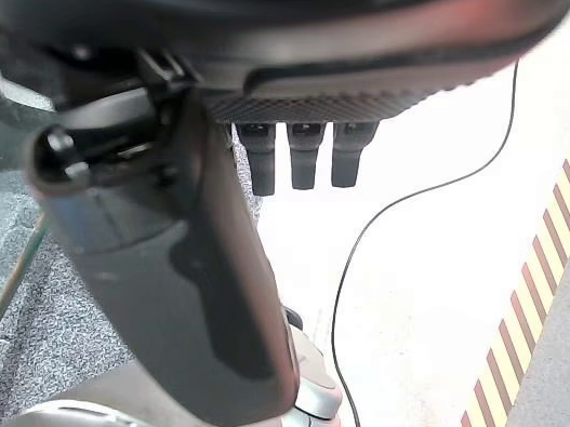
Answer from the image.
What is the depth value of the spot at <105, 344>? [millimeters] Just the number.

617

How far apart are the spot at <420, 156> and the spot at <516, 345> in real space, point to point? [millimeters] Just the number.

415

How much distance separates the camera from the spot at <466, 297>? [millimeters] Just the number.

656

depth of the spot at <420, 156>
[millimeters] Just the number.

708

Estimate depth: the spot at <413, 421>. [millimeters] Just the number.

598

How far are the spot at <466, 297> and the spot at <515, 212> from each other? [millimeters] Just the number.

217

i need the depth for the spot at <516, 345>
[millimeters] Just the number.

640

